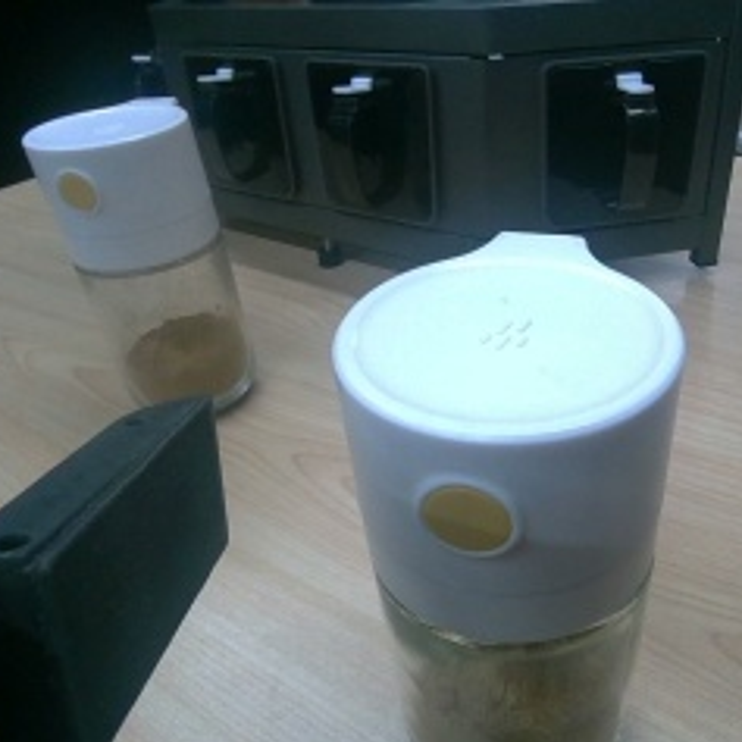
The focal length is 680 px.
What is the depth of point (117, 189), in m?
0.248
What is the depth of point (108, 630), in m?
0.067
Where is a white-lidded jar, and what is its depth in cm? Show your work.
Position in the image: (114, 154)
Endpoints: (82, 281), (220, 237)
Apparent size = √((220 − 82)² + (281 − 237)²) = 145 px
Actual size ≈ 5.6 cm
Distance from the camera = focal length × actual size / apparent size = 680 × 5.6 / 145 = 26.3 cm
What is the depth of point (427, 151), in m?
0.358
